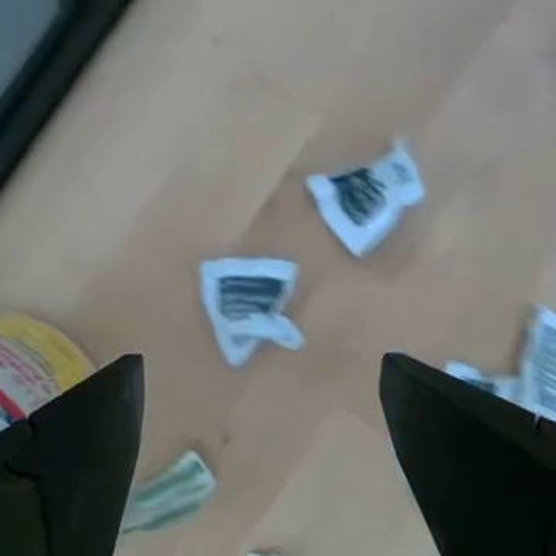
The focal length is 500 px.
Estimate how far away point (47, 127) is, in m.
0.244
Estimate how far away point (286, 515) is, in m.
0.255
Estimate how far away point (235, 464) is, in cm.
25.3
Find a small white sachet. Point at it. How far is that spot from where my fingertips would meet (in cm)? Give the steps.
Where the fingertips would meet: pixel (260, 370), depth ≈ 11.0 cm
Small white sachet: pixel (366, 195), depth ≈ 24.3 cm
Ahead = object depth - fingertip depth = 24.3 - 11.0 = 13.3 cm
Right of the fingertips ≈ 6.4 cm
Down from the fingertips ≈ -6.2 cm
Distance = sqrt(ahead^2 + right^2 + down^2) = sqrt(13.3^2 + 6.4^2 + (-6.2)^2) = 16.0 cm
